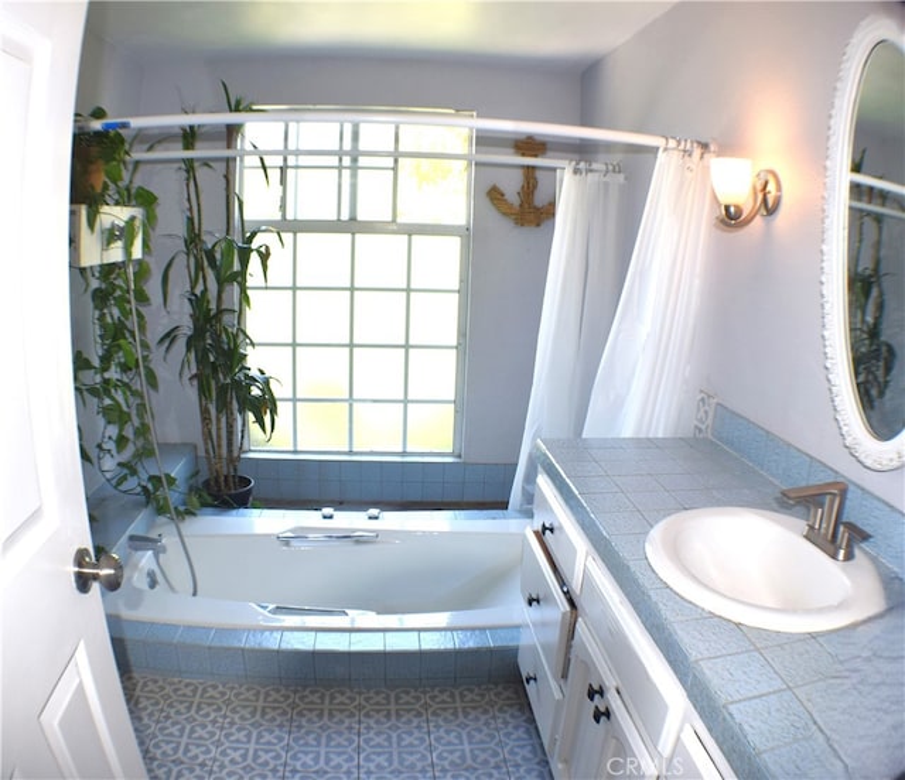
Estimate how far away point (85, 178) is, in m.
1.798
